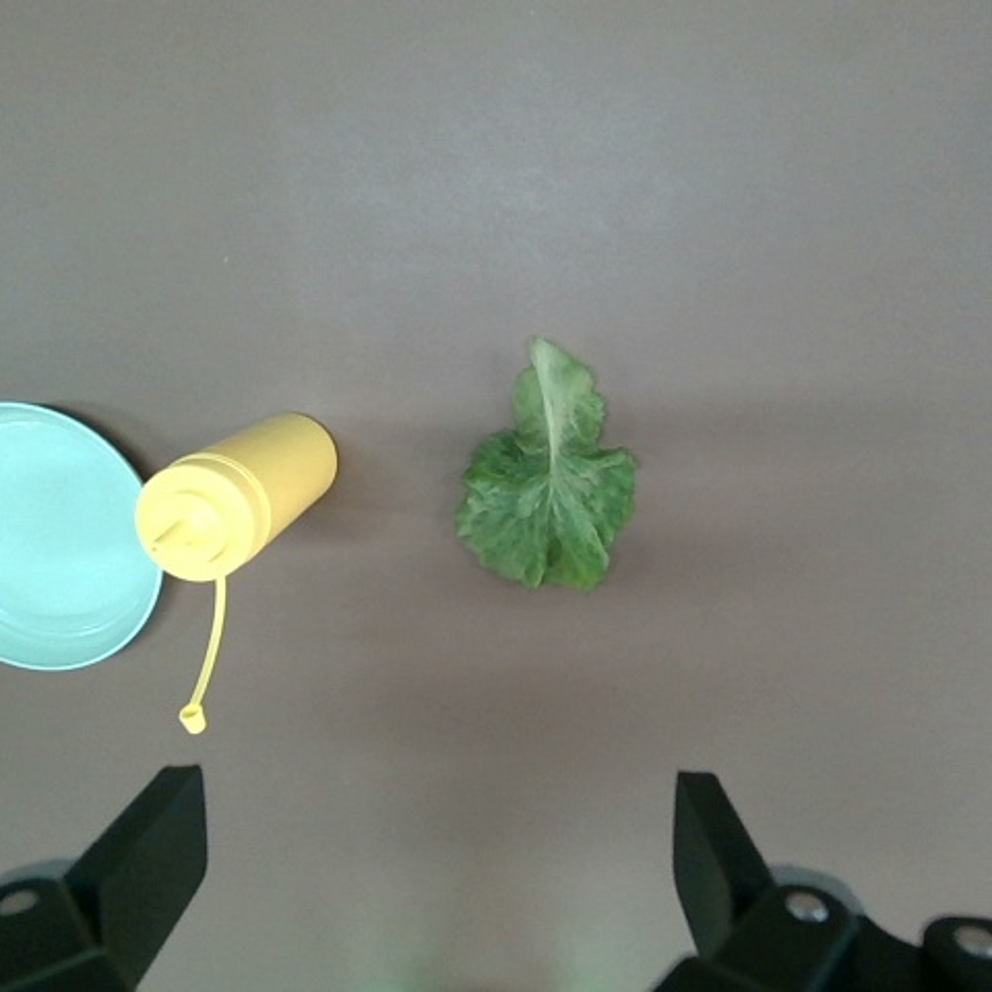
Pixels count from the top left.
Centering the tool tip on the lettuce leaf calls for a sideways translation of 4.7 cm right.
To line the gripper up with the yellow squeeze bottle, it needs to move 12.9 cm left.
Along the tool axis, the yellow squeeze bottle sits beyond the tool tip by 23.6 cm.
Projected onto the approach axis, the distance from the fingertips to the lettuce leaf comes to 38.0 cm.
